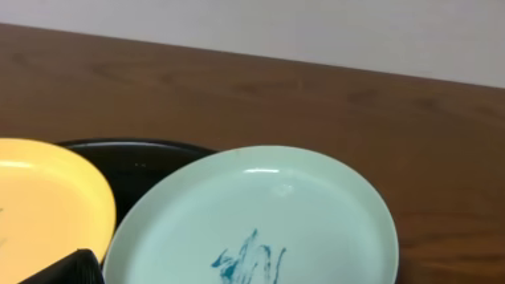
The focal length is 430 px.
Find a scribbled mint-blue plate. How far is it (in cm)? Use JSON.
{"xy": [253, 259], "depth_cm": 27.7}
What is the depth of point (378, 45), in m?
0.590
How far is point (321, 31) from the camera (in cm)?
58.8
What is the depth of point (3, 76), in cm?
50.2
